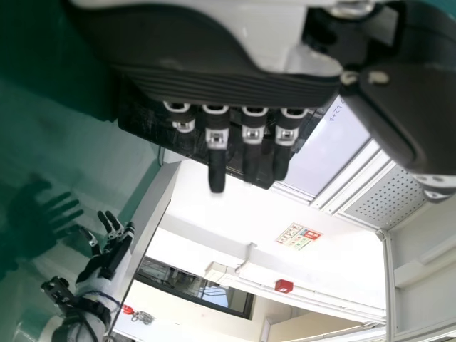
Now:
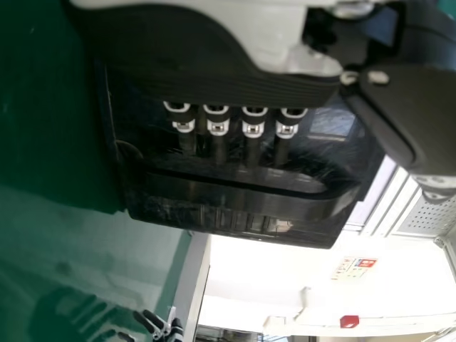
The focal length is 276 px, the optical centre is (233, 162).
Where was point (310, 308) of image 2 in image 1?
[251, 264]
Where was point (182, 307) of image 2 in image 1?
[137, 227]
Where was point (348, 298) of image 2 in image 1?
[288, 264]
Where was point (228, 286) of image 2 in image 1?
[182, 225]
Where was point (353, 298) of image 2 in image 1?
[292, 266]
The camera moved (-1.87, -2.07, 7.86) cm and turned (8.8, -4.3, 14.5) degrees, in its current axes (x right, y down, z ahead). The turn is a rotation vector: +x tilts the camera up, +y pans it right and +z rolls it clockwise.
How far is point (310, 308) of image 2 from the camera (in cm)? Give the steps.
In image 1: (251, 264)
Lens distortion: too large to triangulate
Depth ≈ 103.7 cm
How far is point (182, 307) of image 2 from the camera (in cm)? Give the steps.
In image 1: (137, 227)
Lens distortion: too large to triangulate
Depth ≈ 64.7 cm
